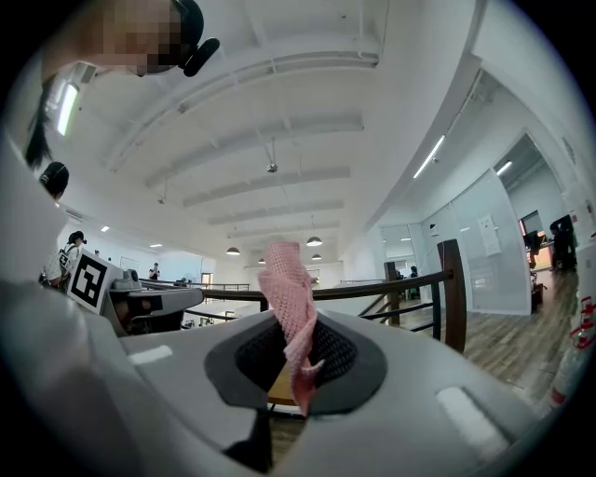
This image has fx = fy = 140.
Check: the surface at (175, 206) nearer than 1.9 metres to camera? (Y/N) N
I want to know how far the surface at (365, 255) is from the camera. Approx. 4.06 metres
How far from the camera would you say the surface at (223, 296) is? Approx. 1.13 metres
